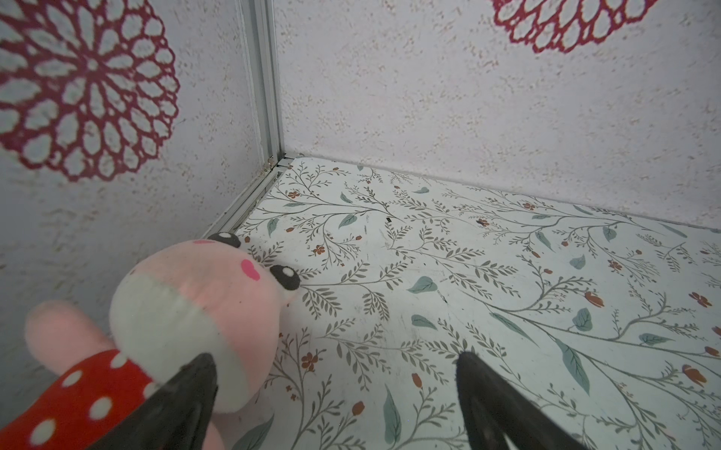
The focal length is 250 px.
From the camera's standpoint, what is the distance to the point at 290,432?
170mm

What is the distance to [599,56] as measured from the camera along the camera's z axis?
311 millimetres

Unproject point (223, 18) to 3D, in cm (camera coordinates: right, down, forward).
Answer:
(-14.9, -24.6, 32.5)

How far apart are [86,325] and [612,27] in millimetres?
556

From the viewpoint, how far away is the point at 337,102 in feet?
1.376

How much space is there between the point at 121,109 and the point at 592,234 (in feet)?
1.798

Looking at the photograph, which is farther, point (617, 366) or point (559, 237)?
point (559, 237)

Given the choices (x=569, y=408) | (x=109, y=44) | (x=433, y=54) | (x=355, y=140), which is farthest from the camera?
(x=355, y=140)

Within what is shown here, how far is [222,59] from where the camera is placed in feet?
1.107

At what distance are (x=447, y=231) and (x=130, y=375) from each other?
1.032ft

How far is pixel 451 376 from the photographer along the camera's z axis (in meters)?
0.199

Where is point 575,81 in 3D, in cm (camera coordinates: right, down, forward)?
(31.0, -17.2, 33.1)

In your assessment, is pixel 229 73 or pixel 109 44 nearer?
pixel 109 44

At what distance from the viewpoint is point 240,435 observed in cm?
16.8

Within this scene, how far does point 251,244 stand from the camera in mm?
289

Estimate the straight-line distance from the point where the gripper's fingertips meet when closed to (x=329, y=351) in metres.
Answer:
0.125

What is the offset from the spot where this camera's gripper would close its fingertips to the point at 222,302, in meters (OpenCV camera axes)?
(-0.068, -0.007, 0.054)

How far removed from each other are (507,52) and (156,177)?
0.453m

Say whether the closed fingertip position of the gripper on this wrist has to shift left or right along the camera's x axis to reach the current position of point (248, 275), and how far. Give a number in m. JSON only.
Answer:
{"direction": "left", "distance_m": 0.059}

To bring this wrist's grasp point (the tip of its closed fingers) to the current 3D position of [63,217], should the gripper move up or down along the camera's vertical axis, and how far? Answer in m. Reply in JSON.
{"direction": "up", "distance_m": 0.054}

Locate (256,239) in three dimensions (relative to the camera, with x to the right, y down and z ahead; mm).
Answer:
(-97, 19, 295)

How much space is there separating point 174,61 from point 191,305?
0.259 meters

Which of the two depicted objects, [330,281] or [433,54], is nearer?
[330,281]

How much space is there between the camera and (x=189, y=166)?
318 mm

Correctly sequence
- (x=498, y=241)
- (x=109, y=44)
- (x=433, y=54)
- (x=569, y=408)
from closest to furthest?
(x=569, y=408) < (x=109, y=44) < (x=498, y=241) < (x=433, y=54)

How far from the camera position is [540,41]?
0.316 meters

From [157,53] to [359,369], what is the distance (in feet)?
1.100
